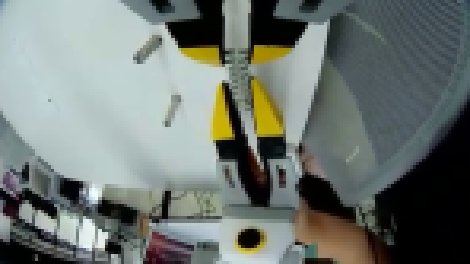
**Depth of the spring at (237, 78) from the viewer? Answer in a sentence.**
That's 13.1 centimeters.

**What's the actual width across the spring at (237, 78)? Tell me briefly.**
Around 1.7 centimeters, I'd say.

